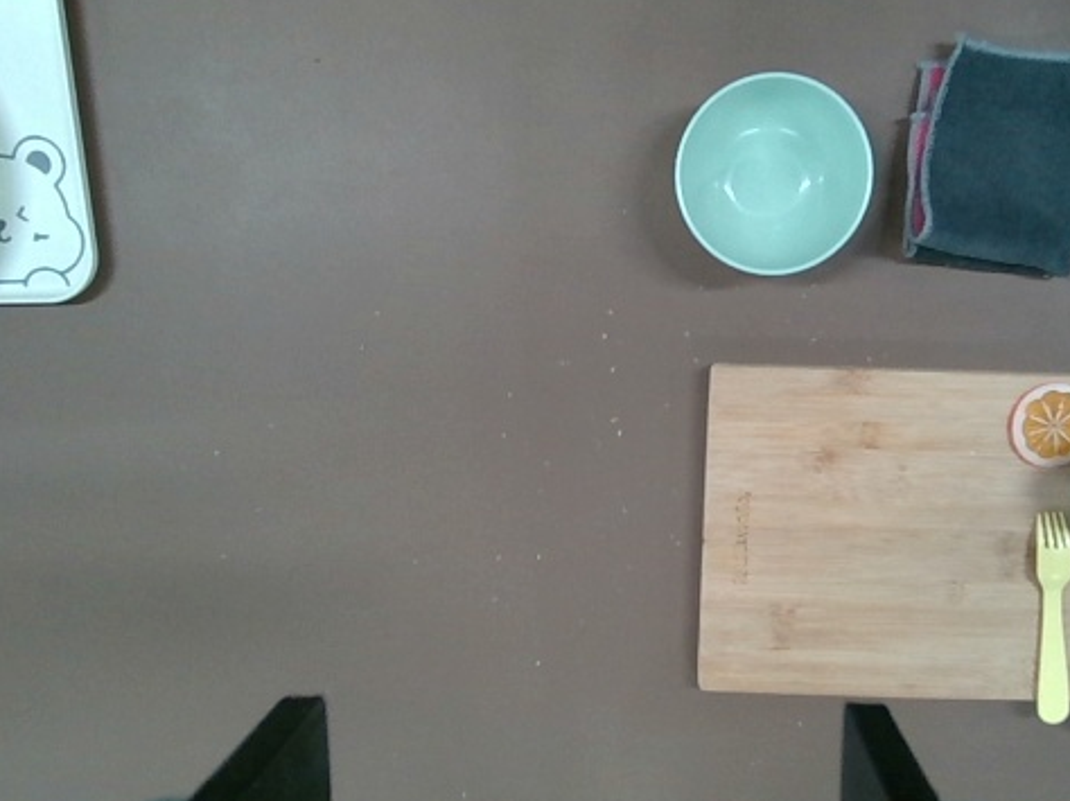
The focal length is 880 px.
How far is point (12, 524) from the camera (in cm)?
63.7
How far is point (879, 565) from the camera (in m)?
0.615
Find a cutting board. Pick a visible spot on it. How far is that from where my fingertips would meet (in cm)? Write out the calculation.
Where the fingertips would meet: at (593, 723), depth ~ 16.4 cm
Cutting board: at (874, 504), depth ~ 60.7 cm
Forward = object depth - fingertip depth = 60.7 - 16.4 = 44.3 cm
Right of the fingertips ~ 16.6 cm
Down from the fingertips ~ 0.9 cm
Distance = sqrt(forward**2 + right**2 + down**2) = sqrt(44.3**2 + 16.6**2 + 0.9**2) = 47.3 cm
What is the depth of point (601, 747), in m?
0.659
